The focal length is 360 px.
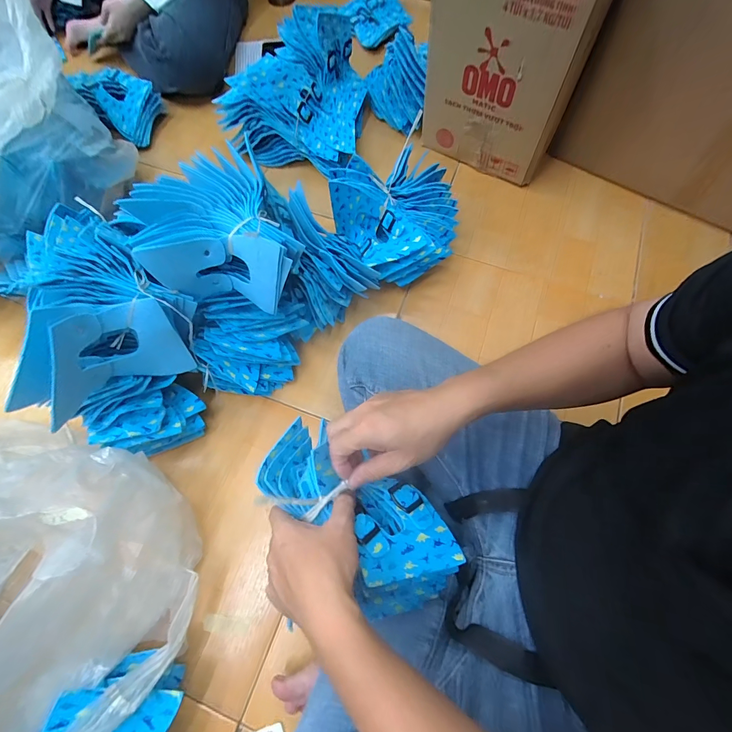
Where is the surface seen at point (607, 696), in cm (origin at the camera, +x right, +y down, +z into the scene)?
(16.3, 22.4, 24.4)

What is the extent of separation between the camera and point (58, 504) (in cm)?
38.7

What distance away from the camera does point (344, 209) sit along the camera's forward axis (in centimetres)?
62.7

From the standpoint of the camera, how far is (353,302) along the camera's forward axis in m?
0.664

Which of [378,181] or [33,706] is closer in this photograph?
[33,706]

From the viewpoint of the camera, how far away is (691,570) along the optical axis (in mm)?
190

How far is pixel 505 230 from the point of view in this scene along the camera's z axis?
28.70 inches

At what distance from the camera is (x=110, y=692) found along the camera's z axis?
402mm

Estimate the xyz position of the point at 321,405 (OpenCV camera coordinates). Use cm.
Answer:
(-7.5, 6.7, 61.1)

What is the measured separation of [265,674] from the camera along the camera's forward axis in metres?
0.478

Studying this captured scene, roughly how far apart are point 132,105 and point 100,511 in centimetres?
89.1

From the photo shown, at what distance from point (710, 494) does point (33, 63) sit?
102.8cm

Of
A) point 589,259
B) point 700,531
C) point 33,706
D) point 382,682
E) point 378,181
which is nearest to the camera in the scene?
point 700,531

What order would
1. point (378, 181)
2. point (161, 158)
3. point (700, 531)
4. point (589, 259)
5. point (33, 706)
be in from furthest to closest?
point (161, 158) → point (589, 259) → point (378, 181) → point (33, 706) → point (700, 531)

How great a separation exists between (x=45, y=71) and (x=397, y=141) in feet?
2.163

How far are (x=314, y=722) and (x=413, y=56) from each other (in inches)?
41.05

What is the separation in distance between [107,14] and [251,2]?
1.361ft

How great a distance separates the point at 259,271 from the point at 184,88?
2.454 ft

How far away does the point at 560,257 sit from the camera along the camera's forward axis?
2.335 ft

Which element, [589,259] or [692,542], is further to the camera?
[589,259]

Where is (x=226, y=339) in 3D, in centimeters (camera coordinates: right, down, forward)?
(-21.0, -4.0, 54.4)

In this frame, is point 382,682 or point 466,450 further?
point 466,450

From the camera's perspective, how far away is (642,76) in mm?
656
